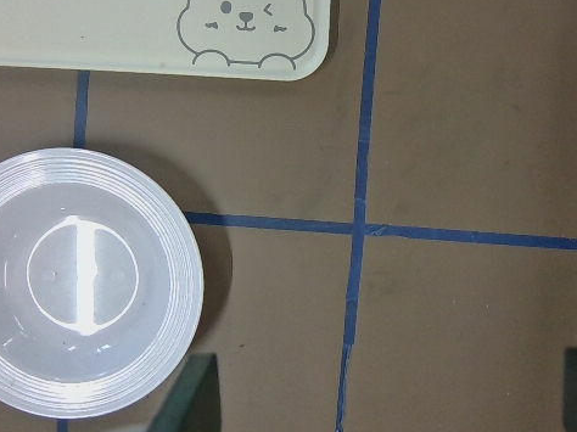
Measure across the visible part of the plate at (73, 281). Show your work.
True size: about 22.6 cm
Edge pixels: (78, 150), (78, 418)
Apparent size = 418 - 150 = 268 px
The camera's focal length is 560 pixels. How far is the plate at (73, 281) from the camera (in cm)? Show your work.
Distance = focal length * true size / apparent size = 560 * 22.6 / 268 = 47.2 cm
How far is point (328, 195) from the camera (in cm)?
49.1
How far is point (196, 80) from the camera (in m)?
0.484
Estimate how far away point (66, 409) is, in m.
0.471
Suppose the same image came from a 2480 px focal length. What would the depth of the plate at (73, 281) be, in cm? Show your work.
Distance = focal length * true size / apparent size = 2480 * 22.6 / 268 = 209.1 cm
